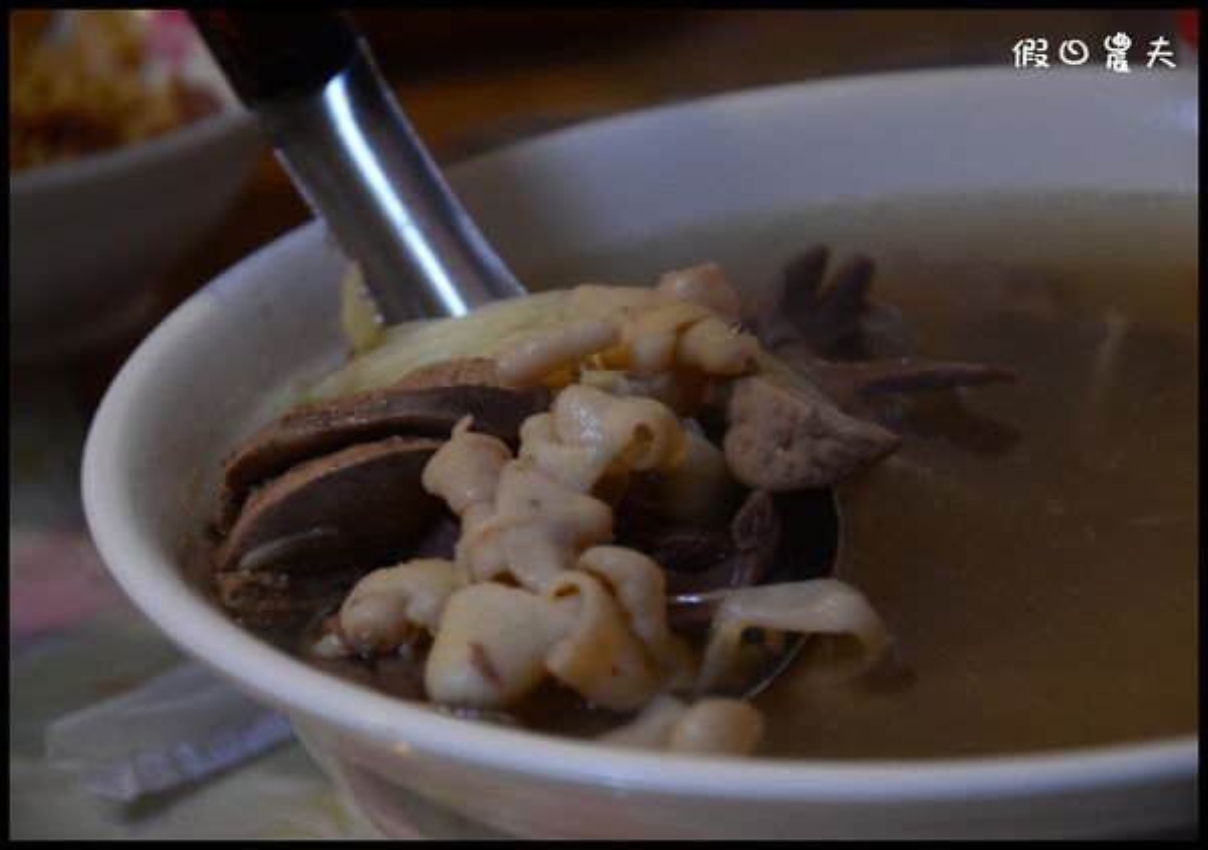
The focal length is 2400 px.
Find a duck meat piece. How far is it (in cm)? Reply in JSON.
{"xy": [377, 421], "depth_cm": 29.6}
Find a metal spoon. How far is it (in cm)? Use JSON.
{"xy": [389, 192], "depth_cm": 36.7}
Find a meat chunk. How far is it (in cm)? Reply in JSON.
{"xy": [335, 512], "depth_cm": 29.5}
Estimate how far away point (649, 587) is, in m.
0.27
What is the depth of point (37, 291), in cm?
44.6
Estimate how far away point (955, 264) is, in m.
0.39
